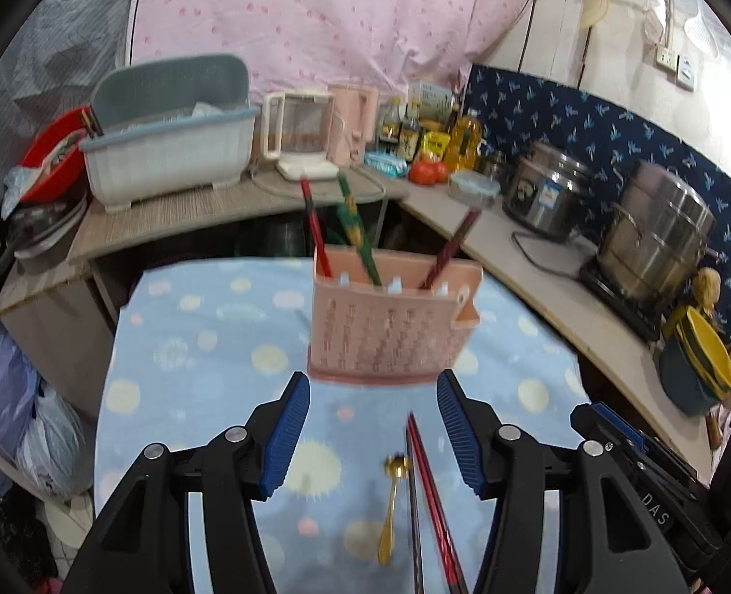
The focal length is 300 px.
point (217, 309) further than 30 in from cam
No
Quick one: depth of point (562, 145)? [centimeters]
Approximately 79.6 cm.
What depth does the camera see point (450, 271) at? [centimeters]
Roughly 32.9 cm from the viewpoint.
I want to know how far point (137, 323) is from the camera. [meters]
It's 0.336 m away.
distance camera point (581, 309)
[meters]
It's about 0.512 m away.
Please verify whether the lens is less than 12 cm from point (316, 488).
No
